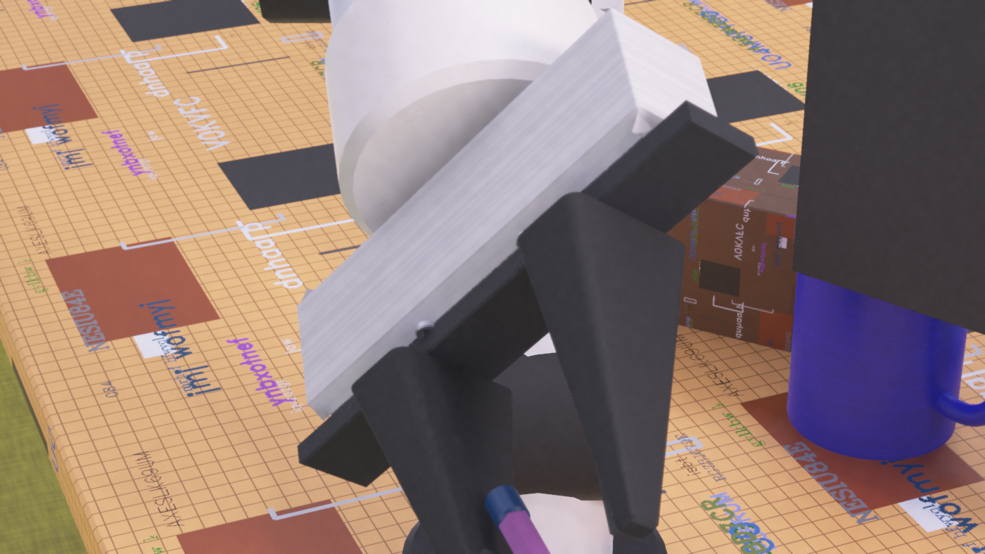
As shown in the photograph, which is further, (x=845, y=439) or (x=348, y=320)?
(x=845, y=439)

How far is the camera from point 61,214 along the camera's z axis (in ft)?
3.69

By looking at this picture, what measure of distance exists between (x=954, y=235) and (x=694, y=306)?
0.24 meters

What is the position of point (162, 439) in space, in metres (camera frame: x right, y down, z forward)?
(-0.150, 0.074, 0.926)

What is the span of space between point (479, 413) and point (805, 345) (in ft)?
1.60

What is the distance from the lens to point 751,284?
0.98 meters

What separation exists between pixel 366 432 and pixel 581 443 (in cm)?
27.1

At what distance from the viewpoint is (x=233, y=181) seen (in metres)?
1.16

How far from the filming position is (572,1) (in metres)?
0.47

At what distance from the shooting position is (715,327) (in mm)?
1005

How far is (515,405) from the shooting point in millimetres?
719

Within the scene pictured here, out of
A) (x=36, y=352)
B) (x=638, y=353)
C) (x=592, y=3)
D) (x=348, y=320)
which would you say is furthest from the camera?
(x=36, y=352)

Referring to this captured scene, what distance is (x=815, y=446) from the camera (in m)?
0.92

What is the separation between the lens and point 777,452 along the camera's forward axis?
914 mm

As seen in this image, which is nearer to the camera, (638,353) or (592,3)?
(638,353)

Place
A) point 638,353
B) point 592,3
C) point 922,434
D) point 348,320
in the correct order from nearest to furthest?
point 638,353 → point 348,320 → point 592,3 → point 922,434

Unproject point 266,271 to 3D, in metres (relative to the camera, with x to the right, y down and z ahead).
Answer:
(-0.119, -0.003, 1.067)

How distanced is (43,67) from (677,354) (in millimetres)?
527

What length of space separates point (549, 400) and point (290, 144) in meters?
0.52

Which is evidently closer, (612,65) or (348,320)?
(612,65)

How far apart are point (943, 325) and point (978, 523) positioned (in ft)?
0.28

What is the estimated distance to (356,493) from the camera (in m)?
0.89

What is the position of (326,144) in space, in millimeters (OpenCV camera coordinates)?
(-98, -79, 1206)
